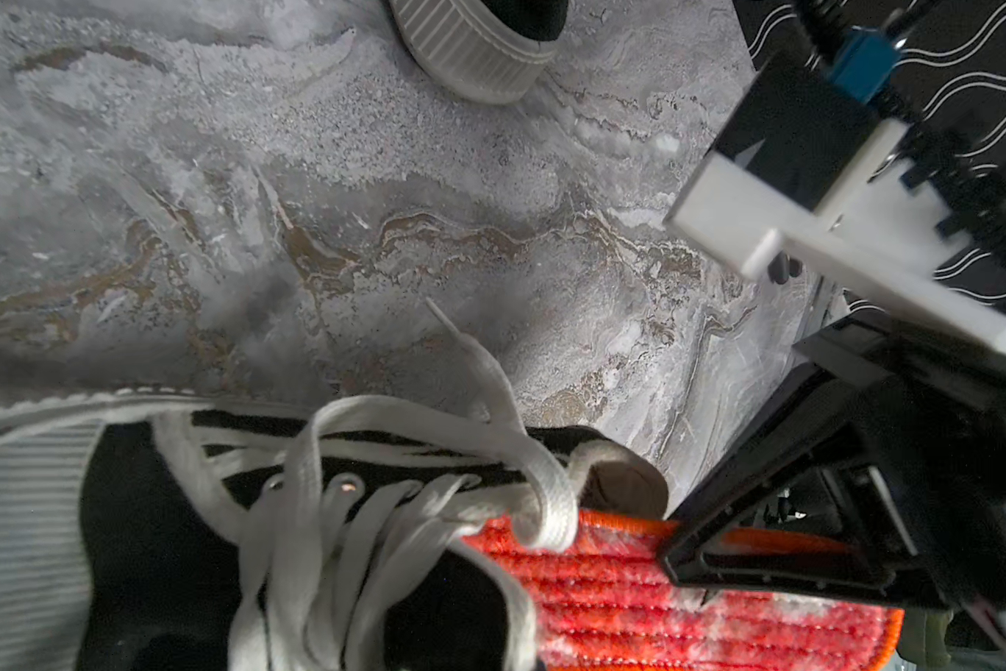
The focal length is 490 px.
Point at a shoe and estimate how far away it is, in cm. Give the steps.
Pixel: (479, 37)
Opposite edges: (408, 47), (556, 47)
Apparent size = 556 - 408 = 148 px
Real size ≈ 6.2 cm
Distance from the camera = focal length · real size / apparent size = 490 · 6.2 / 148 = 20.5 cm
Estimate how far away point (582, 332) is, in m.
0.284
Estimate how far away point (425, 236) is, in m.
0.219
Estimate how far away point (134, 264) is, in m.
0.152
